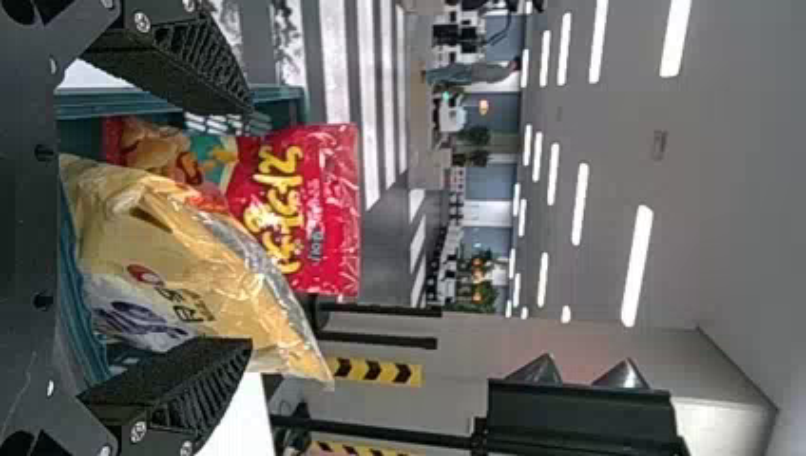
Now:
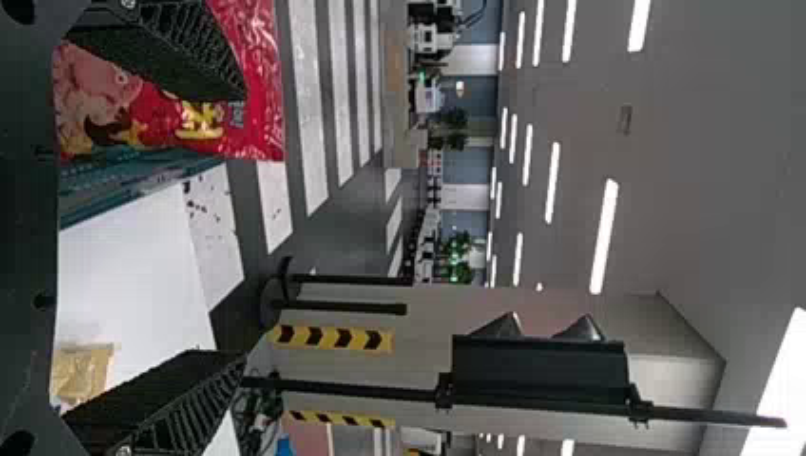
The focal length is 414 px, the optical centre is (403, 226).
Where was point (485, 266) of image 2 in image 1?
[508, 284]
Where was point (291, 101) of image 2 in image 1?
hidden
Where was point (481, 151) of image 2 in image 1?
[504, 166]
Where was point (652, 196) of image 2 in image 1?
[690, 226]
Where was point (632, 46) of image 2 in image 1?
[665, 70]
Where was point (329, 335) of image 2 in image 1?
[359, 367]
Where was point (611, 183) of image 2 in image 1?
[643, 209]
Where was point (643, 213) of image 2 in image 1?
[680, 243]
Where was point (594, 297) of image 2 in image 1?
[627, 329]
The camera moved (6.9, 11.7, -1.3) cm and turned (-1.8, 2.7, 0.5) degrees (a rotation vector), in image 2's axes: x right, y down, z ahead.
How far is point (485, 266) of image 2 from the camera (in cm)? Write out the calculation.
In image 1: (508, 284)
Lens distortion: small
Without the rotation = (508, 284) rotated by (1.8, -2.7, -0.5) degrees = (488, 269)
Shift in x = 488 − 485 = 3 px, too small to triangulate
Estimated depth ≈ 1323.3 cm
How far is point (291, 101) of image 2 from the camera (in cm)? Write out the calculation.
In image 1: hidden, so can't triangulate
Estimated depth ≈ 288.3 cm
